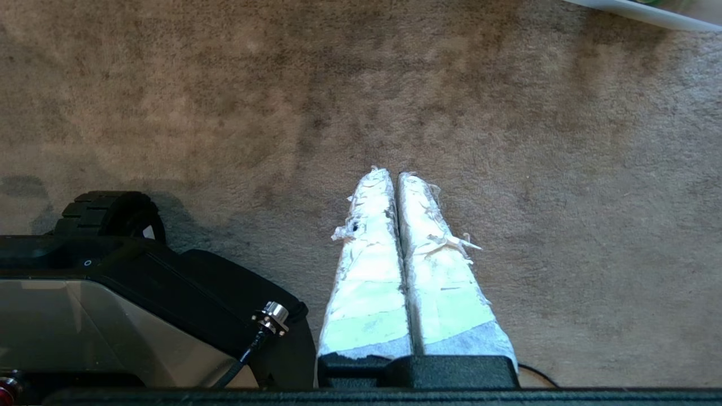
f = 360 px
Which of the two, the surface at x=324, y=120 or the surface at x=537, y=294, is further from the camera? The surface at x=537, y=294.
So how far away from us is the surface at x=258, y=63 in this picture? 18.0 inches.
depth of the surface at x=553, y=29 17.1 inches.
